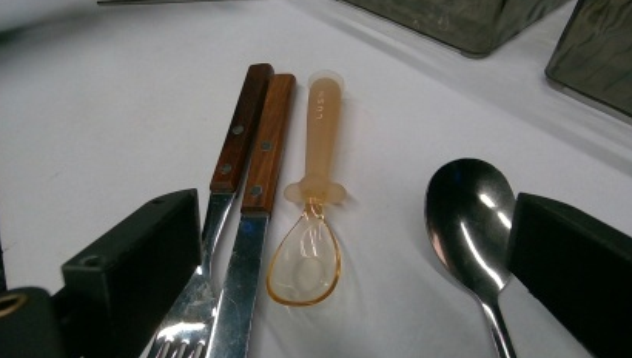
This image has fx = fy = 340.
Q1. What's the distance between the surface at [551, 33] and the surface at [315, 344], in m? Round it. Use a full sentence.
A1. In the real scene, the surface at [551, 33] and the surface at [315, 344] are separated by 0.23 metres, point to point.

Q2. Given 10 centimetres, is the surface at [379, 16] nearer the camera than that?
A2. no

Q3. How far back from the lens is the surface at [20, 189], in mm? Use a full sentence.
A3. Measured from the camera, the surface at [20, 189] is 189 millimetres away.

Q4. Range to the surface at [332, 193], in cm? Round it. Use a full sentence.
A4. Looking through the camera, the surface at [332, 193] is about 15 centimetres away.

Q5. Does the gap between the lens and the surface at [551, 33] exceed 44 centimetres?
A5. no

